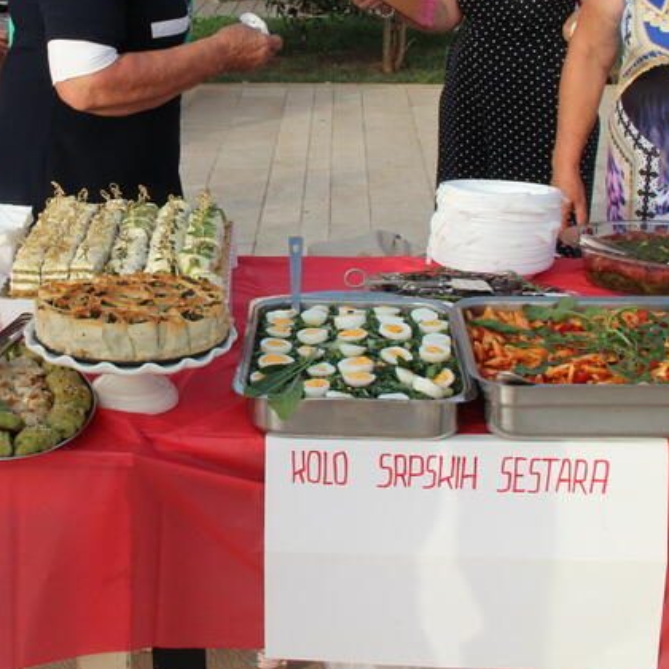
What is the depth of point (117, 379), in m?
2.074
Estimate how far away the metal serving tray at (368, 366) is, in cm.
189.9
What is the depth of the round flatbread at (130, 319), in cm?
192.0
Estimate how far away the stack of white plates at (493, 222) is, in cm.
266.6
